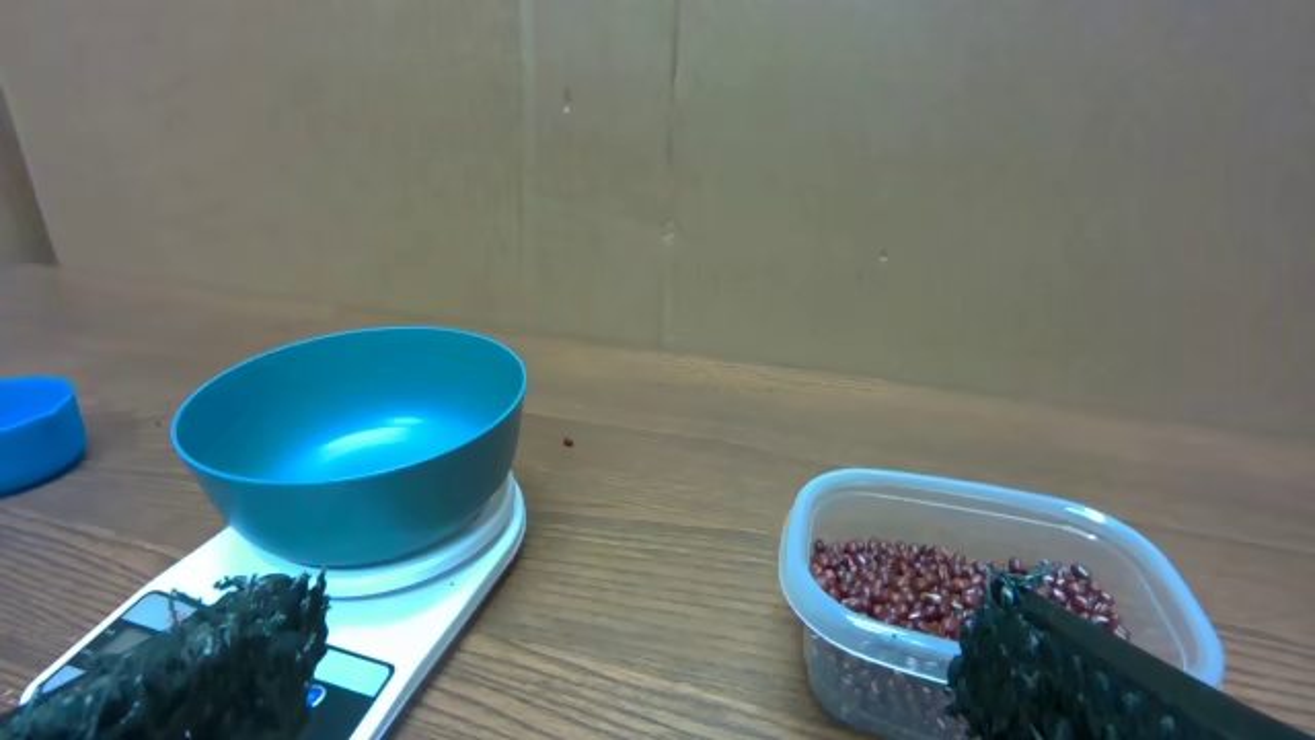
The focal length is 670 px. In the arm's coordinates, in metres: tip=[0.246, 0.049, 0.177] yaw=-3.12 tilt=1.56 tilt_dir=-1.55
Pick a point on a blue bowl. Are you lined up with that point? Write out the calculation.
Blue bowl: pixel (344, 438)
Spot straight below the gripper: below the image
Offset right in the image: about -0.181 m
Offset up in the image: about 0.270 m
Image right, in the arm's axes = (cos(yaw), sin(yaw)) = (cos(-3.12), sin(-3.12)) = (-1.000, -0.022)
Image up, in the arm's axes = (-sin(yaw), cos(yaw)) = (0.022, -1.000)
Move = offset right * image right + offset up * image up = -0.181 * (-1.000, -0.022) + 0.270 * (0.022, -1.000) = (0.187, -0.266) m
Target = tip + move = (0.246, 0.049) + (0.187, -0.266) = (0.433, -0.217) m
Distance to move = sqrt(0.187^2 + (-0.266)^2) = 0.325 m
Lined up (within 0.02 m)? 0.325 >= 0.02, so no
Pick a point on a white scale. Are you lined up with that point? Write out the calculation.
White scale: pixel (403, 605)
Spot straight below the gripper: below the image
Offset right in the image: about -0.112 m
Offset up in the image: about 0.162 m
Image right, in the arm's axes = (cos(yaw), sin(yaw)) = (cos(-3.12), sin(-3.12)) = (-1.000, -0.022)
Image up, in the arm's axes = (-sin(yaw), cos(yaw)) = (0.022, -1.000)
Move = offset right * image right + offset up * image up = -0.112 * (-1.000, -0.022) + 0.162 * (0.022, -1.000) = (0.116, -0.160) m
Target = tip + move = (0.246, 0.049) + (0.116, -0.160) = (0.362, -0.111) m
Distance to move = sqrt(0.116^2 + (-0.160)^2) = 0.198 m
Lined up (within 0.02 m)? 0.198 >= 0.02, so no
